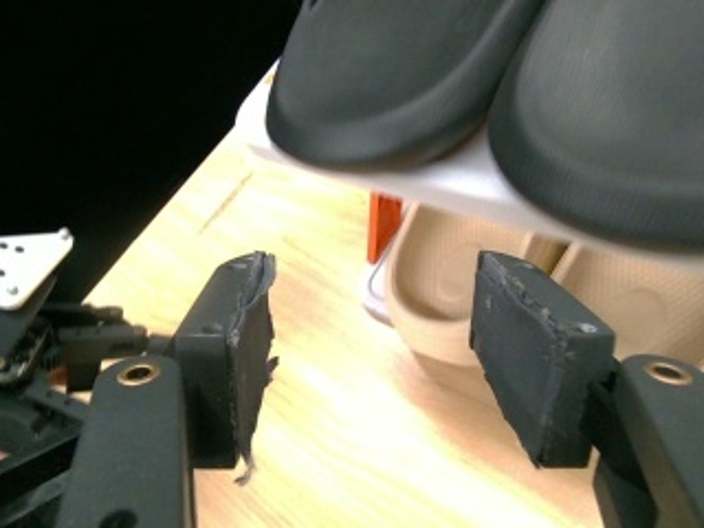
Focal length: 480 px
Operator: Quick sanity check: the spot at pixel x=575, y=289 more than 14 centimeters out from the camera?
1. Yes
2. No
Robot: 1.
Operator: Quick sanity check: the spot at pixel x=309, y=381 more than 41 centimeters out from the camera?
1. No
2. Yes
Robot: 1.
Operator: Quick sanity check: the spot at pixel x=146, y=317 more than 100 centimeters out from the camera?
1. No
2. Yes
Robot: 1.
Operator: Quick sanity check: the spot at pixel x=625, y=414 more than 10 centimeters out from the camera?
1. No
2. Yes
Robot: 1.
Operator: Quick sanity check: the spot at pixel x=612, y=421 more than 3 centimeters out from the camera?
1. No
2. Yes
Robot: 2.
